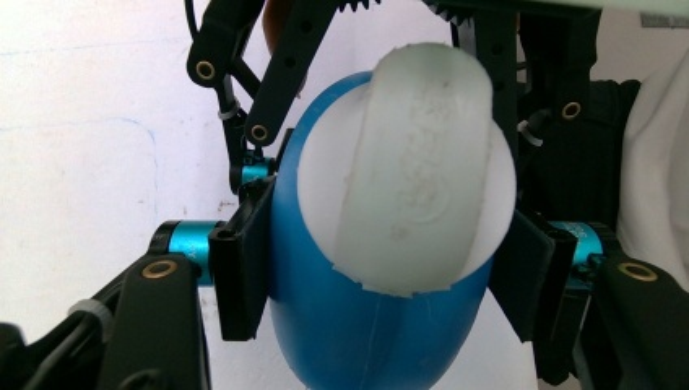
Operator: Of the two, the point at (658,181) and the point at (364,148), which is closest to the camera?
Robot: point at (364,148)
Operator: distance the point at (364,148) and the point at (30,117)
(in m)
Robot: 0.384
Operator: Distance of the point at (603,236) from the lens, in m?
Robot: 0.079
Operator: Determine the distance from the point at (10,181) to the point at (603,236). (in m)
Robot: 0.417
